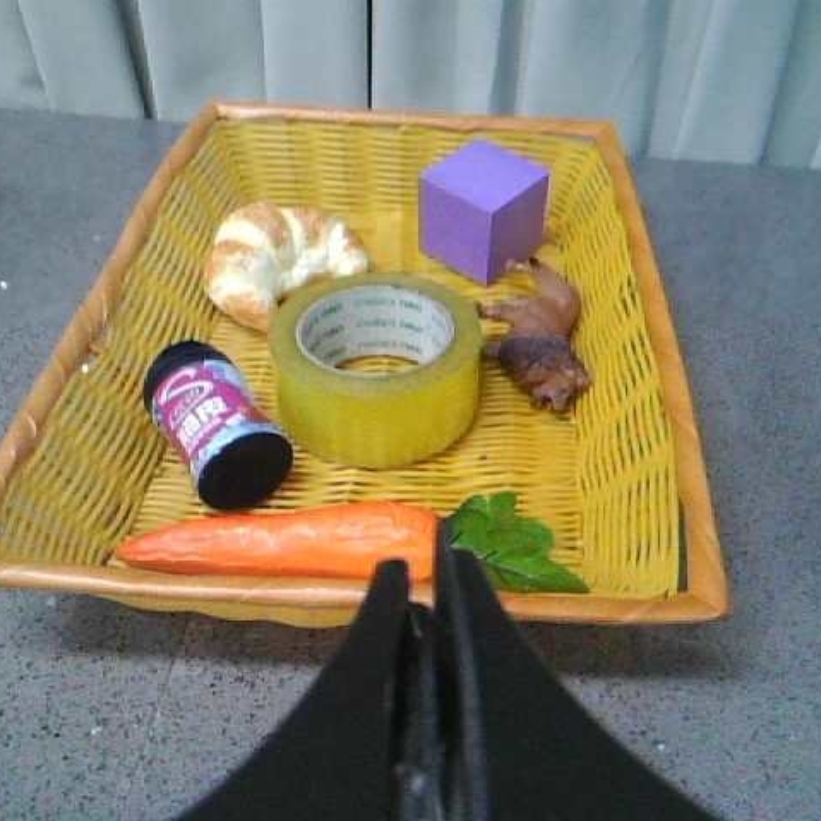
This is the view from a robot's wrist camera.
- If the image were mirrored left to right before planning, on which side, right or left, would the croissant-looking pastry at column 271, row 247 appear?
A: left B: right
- B: right
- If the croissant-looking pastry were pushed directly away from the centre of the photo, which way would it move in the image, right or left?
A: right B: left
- B: left
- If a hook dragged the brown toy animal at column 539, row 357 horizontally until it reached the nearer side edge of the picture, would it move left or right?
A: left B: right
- B: right
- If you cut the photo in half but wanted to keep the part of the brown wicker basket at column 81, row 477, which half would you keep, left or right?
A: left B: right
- A: left
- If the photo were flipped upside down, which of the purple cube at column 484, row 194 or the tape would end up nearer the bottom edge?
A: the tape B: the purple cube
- B: the purple cube
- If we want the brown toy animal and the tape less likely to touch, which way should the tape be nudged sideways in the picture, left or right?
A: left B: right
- A: left
